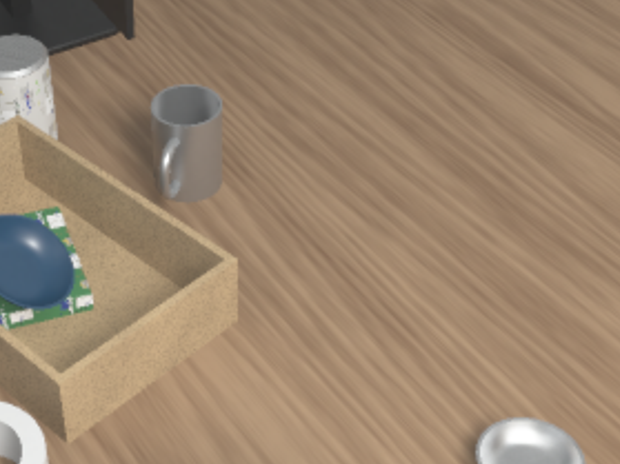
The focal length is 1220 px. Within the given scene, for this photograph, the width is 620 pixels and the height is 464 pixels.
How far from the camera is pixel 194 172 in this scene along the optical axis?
118.7 cm

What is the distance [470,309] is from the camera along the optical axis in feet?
3.669

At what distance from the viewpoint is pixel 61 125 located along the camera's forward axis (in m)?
1.297

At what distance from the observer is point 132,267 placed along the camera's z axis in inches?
44.62

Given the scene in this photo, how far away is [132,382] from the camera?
39.65 inches

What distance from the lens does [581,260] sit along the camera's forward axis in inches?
46.19

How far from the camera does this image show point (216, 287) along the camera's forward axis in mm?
1038

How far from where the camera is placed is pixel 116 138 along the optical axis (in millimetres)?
1283
